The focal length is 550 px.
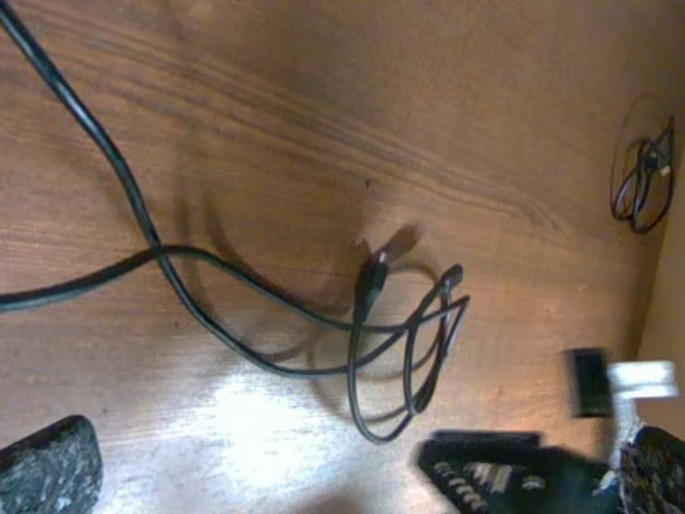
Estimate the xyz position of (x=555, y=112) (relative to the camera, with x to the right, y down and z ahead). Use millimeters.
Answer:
(215, -146, 543)

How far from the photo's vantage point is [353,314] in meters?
0.40

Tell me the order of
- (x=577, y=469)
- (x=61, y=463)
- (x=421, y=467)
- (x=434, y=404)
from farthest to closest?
(x=434, y=404) > (x=421, y=467) > (x=577, y=469) > (x=61, y=463)

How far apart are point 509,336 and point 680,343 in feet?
1.45

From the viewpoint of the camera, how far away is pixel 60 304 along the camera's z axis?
0.27m

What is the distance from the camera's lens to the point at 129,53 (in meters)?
0.27

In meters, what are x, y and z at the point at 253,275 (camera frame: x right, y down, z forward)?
(-0.053, 0.011, 0.338)

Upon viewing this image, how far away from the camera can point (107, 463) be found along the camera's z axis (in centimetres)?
29.9

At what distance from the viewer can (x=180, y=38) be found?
28.2 cm

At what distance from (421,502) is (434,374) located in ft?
0.42

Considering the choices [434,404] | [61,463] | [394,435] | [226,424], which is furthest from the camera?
[434,404]

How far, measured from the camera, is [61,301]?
0.27 meters

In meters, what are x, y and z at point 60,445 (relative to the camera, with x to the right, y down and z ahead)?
(-0.042, 0.028, 0.084)

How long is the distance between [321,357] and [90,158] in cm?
19.9

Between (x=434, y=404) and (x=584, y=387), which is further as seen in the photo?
(x=434, y=404)

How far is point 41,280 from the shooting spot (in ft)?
0.86

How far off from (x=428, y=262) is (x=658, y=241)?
567 mm

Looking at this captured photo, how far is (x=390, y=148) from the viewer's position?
39.6 cm

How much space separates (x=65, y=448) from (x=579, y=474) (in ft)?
0.86

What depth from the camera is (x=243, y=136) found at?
31.6cm

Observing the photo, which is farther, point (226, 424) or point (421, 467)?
point (226, 424)

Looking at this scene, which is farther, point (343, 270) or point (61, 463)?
point (343, 270)

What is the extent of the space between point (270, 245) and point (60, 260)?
0.386 feet
